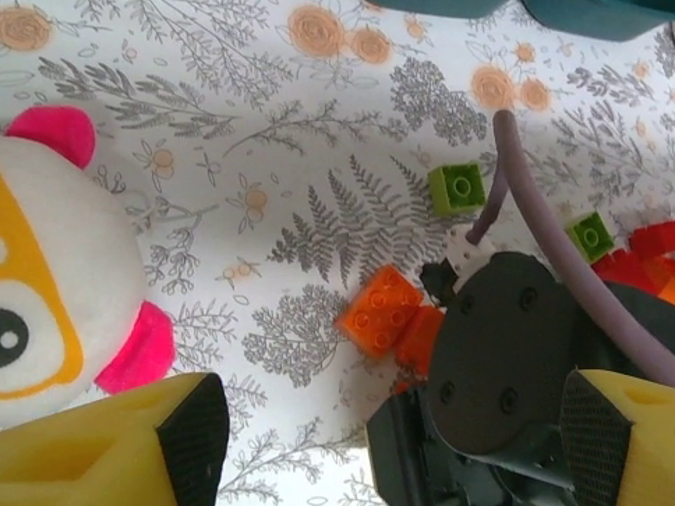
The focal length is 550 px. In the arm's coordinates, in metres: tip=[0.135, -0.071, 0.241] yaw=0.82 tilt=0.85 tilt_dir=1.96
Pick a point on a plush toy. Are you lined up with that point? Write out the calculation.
Plush toy: pixel (3, 282)
Spot straight below the gripper: (210, 374)
Offset right in the image ~ -0.088 m
Offset up in the image ~ 0.034 m
Image right, in the arm's axes = (cos(yaw), sin(yaw)) = (cos(0.82), sin(0.82)) = (0.682, 0.731)
Image up, in the arm's axes = (-sin(yaw), cos(yaw)) = (-0.731, 0.682)
Move = offset right * image right + offset up * image up = -0.088 * (0.682, 0.731) + 0.034 * (-0.731, 0.682) = (-0.085, -0.041) m
Goal = tip + move = (0.135, -0.071) + (-0.085, -0.041) = (0.050, -0.112) m
Distance to move = sqrt((-0.085)**2 + (-0.041)**2) = 0.094 m
Lined up (within 0.02 m)? 0.094 >= 0.02, so no
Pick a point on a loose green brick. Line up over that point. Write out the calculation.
Loose green brick: pixel (455, 187)
Spot straight below the gripper: (210, 374)
Offset right in the image ~ 0.147 m
Offset up in the image ~ 0.119 m
Image right, in the arm's axes = (cos(yaw), sin(yaw)) = (cos(0.82), sin(0.82)) = (0.682, 0.731)
Image up, in the arm's axes = (-sin(yaw), cos(yaw)) = (-0.731, 0.682)
Move = offset right * image right + offset up * image up = 0.147 * (0.682, 0.731) + 0.119 * (-0.731, 0.682) = (0.013, 0.189) m
Goal = tip + move = (0.135, -0.071) + (0.013, 0.189) = (0.148, 0.118) m
Distance to move = sqrt(0.013**2 + 0.189**2) = 0.189 m
Lined up before moving (within 0.02 m)? 0.189 >= 0.02, so no
